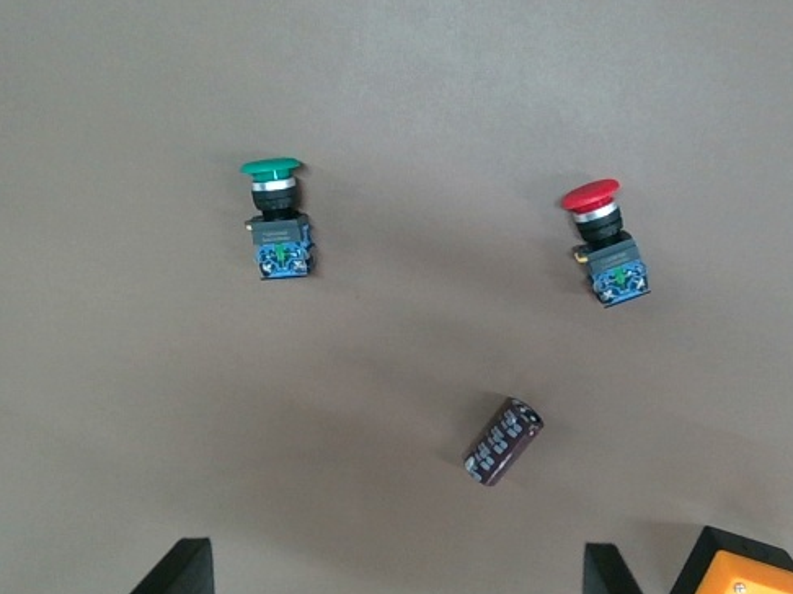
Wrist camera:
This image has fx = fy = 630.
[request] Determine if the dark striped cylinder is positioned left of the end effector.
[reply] No.
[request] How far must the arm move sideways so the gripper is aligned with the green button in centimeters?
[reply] 10.0 cm to the left.
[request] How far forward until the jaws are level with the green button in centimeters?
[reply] 26.9 cm.
